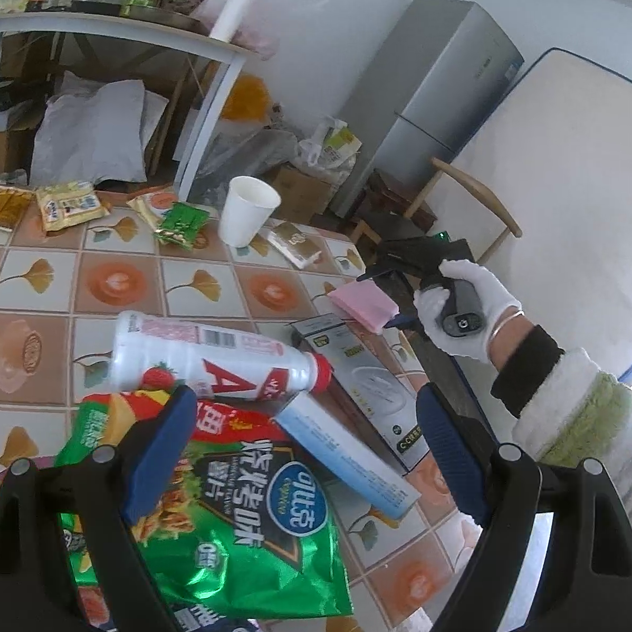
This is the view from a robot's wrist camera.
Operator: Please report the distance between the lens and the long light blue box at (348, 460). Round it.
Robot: The camera is 22 cm from the long light blue box at (348, 460).
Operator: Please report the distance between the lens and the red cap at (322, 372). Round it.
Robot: The camera is 30 cm from the red cap at (322, 372).
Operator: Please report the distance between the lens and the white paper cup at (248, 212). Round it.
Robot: The camera is 41 cm from the white paper cup at (248, 212).
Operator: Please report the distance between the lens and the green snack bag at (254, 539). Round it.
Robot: The camera is 15 cm from the green snack bag at (254, 539).
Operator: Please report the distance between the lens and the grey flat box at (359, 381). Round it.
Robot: The camera is 34 cm from the grey flat box at (359, 381).
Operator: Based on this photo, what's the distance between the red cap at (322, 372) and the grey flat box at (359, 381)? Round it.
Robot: 6 cm or so.
